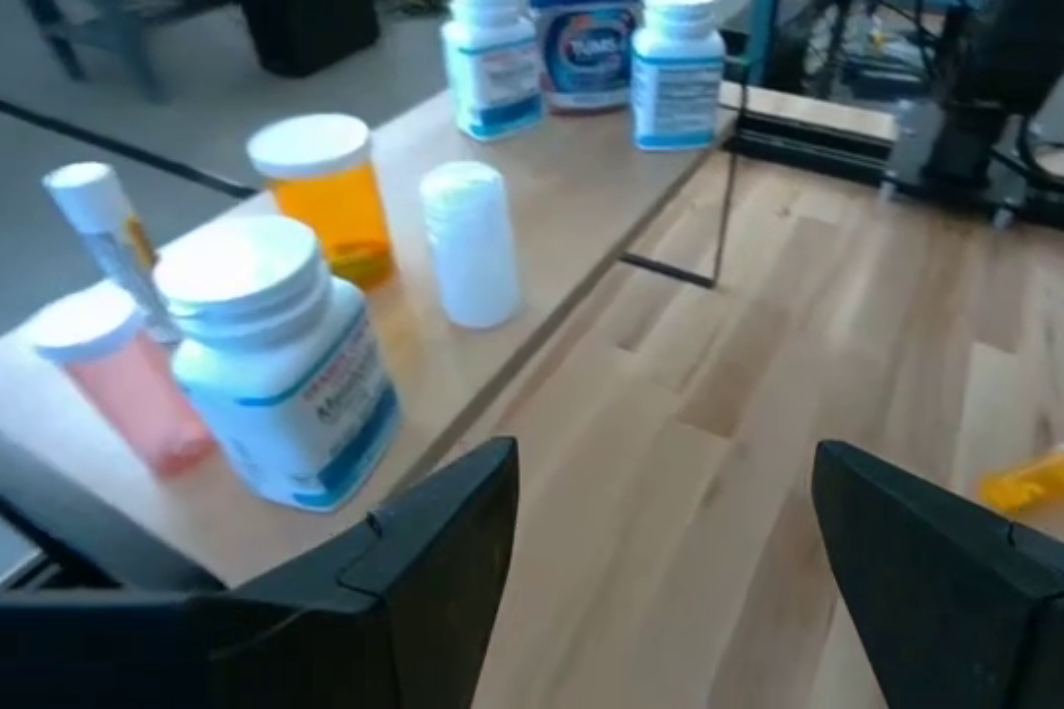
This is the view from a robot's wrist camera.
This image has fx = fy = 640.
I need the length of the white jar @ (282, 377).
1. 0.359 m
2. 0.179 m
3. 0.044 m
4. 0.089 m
4
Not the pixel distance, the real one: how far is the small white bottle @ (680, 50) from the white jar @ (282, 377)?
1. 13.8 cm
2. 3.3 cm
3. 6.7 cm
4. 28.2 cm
4
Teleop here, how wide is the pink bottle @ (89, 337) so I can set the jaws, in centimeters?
2.5 cm
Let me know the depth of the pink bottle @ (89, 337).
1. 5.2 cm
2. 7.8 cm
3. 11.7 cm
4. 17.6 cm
4
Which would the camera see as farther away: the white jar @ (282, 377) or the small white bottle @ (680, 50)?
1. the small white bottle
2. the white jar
1
